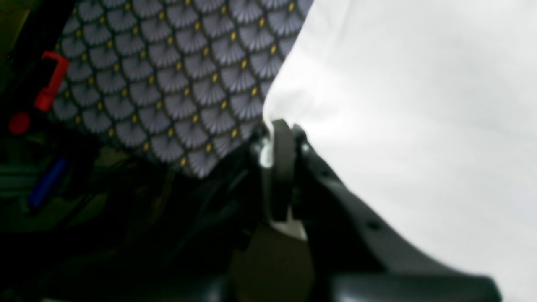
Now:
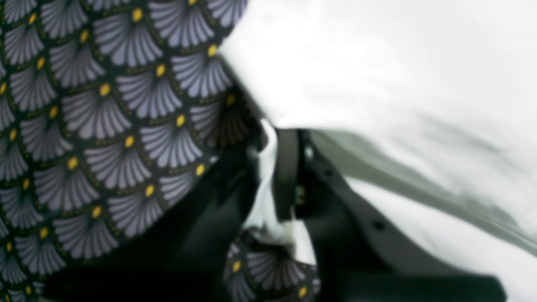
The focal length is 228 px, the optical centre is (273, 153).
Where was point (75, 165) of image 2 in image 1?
[233, 38]
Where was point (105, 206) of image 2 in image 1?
[249, 59]
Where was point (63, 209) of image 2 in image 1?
[226, 63]
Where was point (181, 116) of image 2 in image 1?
[291, 5]
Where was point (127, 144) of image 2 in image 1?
[261, 24]
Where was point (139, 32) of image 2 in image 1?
out of view
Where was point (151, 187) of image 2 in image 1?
[275, 46]
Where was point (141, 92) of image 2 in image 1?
out of view
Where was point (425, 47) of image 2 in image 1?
out of view
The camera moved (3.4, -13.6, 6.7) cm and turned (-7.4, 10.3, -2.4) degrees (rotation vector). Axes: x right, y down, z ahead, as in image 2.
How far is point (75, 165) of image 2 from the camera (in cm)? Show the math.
Same point in image 1: (233, 38)
Lens distortion: small
Corrected for the turn = (233, 38) rotated by (7.4, -10.3, 2.4) degrees = (190, -12)
Shift in y = -12 - 165 = -177 px
Pixels from centre = -12 - 153 = -165 px
Depth = (focal length × move down - pixels from centre × move ahead) / shift = (228 × (-13.6) - (-165) × 6.7) / (-177) = (-3100.8 - (-1105.5)) / (-177) = -1995.3 / (-177) = 11.3 cm
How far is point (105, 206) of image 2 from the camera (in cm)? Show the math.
Same point in image 1: (249, 59)
Lens distortion: small
Corrected for the turn = (249, 59) rotated by (7.4, -10.3, 2.4) degrees = (208, 16)
Shift in y = 16 - 206 = -190 px
Pixels from centre = 16 - 153 = -137 px
Depth = (focal length × move down - pixels from centre × move ahead) / shift = (228 × (-13.6) - (-137) × 6.7) / (-190) = (-3100.8 - (-917.9)) / (-190) = -2182.9 / (-190) = 11.5 cm
